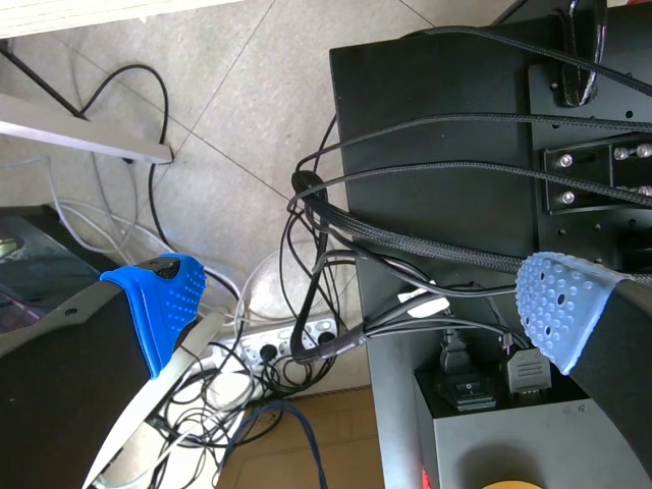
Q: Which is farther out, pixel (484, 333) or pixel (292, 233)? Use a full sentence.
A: From the camera's viewpoint, the farther of pixel (484, 333) and pixel (292, 233) is pixel (292, 233).
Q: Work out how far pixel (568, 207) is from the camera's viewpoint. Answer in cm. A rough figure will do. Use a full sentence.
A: The estimated depth of pixel (568, 207) from the camera is 34 cm.
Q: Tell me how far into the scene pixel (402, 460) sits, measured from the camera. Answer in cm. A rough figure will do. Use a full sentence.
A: The range from the camera to pixel (402, 460) is 40 cm.
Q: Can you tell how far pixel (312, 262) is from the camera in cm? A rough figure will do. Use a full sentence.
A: Pixel (312, 262) is at a depth of 90 cm.
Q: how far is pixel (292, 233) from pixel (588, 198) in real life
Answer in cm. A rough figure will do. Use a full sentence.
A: The actual distance between pixel (588, 198) and pixel (292, 233) is close to 63 cm.
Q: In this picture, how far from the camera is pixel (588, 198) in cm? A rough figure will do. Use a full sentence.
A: The z-distance from the camera to pixel (588, 198) is 33 cm.
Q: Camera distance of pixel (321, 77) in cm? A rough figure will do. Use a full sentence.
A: The depth of pixel (321, 77) is 85 cm.
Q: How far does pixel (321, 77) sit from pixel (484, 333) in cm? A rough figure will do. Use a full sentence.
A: From pixel (484, 333) to pixel (321, 77) it is 68 cm.
